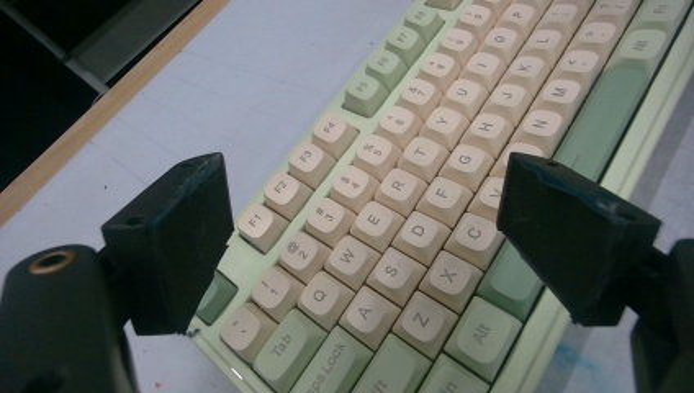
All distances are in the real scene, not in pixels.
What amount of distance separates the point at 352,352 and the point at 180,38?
0.396 meters

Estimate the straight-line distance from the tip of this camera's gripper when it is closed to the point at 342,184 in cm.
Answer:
5.1

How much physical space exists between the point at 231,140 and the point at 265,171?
48 mm

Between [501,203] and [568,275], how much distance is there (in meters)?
0.026

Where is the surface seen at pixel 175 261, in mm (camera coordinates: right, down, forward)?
(-36, 13, 73)

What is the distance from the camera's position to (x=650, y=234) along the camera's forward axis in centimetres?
6.6

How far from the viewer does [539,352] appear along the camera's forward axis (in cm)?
11.6

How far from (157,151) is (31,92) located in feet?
4.642

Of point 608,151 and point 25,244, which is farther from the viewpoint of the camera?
point 25,244

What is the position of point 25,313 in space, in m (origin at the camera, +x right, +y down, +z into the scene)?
(-0.049, 0.018, 0.054)

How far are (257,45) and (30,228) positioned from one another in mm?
238

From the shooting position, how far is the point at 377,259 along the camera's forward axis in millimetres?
145

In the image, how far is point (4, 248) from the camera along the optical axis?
0.280 m

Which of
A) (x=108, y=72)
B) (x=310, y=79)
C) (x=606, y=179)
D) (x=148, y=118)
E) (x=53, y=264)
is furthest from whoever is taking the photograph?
(x=108, y=72)

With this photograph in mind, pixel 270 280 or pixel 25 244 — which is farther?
pixel 25 244

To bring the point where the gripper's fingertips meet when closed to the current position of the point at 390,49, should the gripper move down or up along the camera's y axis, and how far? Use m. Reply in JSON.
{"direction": "up", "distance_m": 0.075}

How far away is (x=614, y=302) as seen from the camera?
0.071 metres

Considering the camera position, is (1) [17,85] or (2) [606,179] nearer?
(2) [606,179]

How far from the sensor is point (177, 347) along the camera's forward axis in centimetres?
18.5

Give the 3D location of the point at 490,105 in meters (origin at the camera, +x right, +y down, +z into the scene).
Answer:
(0.064, -0.041, 0.160)

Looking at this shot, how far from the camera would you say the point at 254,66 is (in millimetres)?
294

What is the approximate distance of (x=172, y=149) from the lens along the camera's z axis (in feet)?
0.898

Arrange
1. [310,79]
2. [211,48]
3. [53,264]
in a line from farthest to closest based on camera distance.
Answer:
[211,48] > [310,79] > [53,264]

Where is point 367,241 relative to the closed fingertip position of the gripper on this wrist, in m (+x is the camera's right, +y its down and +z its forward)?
(0.004, 0.023, 0.041)

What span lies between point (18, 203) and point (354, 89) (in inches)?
13.80

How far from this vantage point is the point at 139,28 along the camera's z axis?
1425 mm

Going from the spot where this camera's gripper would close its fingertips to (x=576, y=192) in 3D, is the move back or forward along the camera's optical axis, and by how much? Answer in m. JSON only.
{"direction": "back", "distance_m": 0.032}
